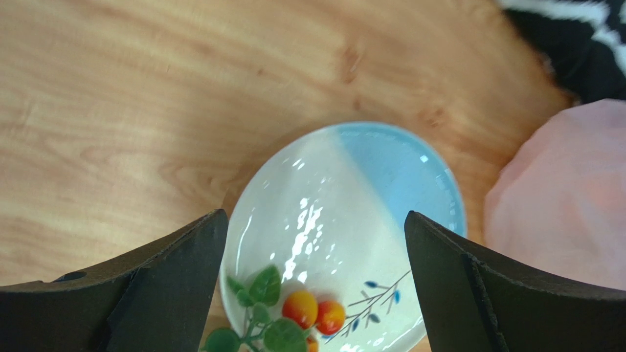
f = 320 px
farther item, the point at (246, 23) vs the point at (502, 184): The point at (502, 184)
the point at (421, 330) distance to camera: 28.2 centimetres
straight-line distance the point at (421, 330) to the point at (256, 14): 28.9 centimetres
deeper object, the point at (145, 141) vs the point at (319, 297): The point at (319, 297)
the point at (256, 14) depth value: 21.2 centimetres
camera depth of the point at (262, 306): 21.8 centimetres
